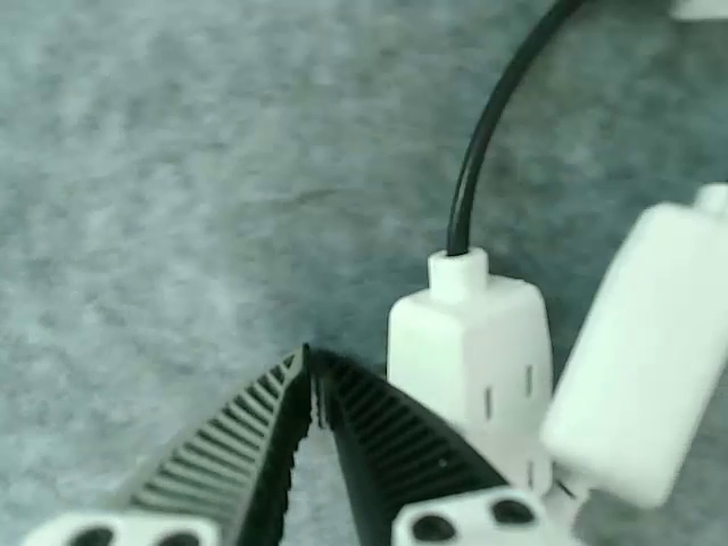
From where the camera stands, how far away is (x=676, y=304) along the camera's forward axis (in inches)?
3.63

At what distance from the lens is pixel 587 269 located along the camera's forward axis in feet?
0.378

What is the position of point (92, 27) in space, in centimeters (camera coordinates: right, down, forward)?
(-5.1, -4.6, 9.7)

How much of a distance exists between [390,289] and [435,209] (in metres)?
0.020

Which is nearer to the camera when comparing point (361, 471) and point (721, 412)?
point (361, 471)

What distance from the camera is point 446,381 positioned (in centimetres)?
9.7

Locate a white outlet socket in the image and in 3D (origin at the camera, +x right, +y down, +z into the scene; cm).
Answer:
(469, 354), at (2.0, 1.5, 9.6)

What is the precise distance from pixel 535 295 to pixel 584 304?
0.84 inches

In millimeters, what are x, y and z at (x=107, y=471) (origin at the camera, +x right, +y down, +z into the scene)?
(-63, 49, 128)

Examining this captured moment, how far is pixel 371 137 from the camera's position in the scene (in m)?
0.105

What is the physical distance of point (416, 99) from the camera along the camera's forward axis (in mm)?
103

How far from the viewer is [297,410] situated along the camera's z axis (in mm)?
108

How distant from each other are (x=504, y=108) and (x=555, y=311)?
4.8cm

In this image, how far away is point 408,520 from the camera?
0.236ft

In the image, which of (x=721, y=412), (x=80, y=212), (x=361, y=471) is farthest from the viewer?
(x=721, y=412)

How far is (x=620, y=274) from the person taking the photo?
95mm

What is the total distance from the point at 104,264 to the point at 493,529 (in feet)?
0.301

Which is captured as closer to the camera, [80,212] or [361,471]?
[361,471]
